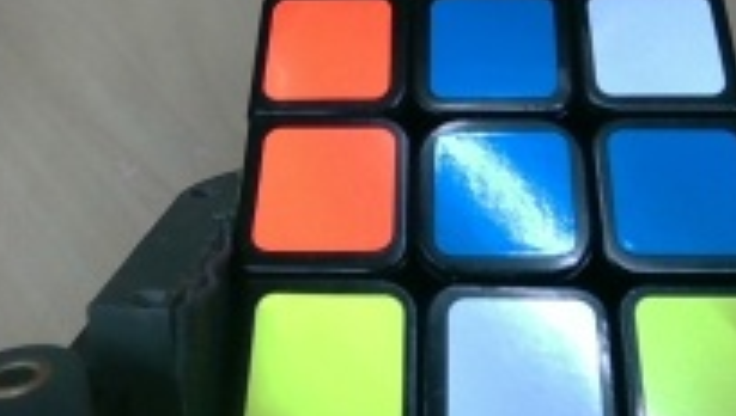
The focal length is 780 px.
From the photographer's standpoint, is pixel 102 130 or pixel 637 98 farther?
pixel 102 130

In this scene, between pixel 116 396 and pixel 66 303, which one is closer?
pixel 116 396

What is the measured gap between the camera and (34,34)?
0.203 metres

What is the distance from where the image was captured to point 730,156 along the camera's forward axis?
0.080m

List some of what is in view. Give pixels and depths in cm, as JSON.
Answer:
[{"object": "puzzle cube", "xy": [515, 227], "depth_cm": 7.8}]

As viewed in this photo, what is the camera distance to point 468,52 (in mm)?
86

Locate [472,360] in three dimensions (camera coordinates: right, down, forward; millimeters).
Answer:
(10, 14, 73)

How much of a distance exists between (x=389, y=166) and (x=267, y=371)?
0.078 ft

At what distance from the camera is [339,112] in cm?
8.4

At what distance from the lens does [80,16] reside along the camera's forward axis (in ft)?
0.666

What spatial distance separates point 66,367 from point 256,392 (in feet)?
0.055

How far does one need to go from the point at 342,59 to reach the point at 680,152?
0.038 metres

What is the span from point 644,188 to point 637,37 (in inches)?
0.72

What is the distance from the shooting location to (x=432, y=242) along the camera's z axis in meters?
0.078

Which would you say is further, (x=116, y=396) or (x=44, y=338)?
(x=44, y=338)

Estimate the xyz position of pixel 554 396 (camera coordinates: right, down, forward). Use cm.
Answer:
(1.7, 1.7, 7.1)

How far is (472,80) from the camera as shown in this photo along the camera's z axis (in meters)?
0.084

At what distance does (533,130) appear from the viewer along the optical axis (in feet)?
0.269
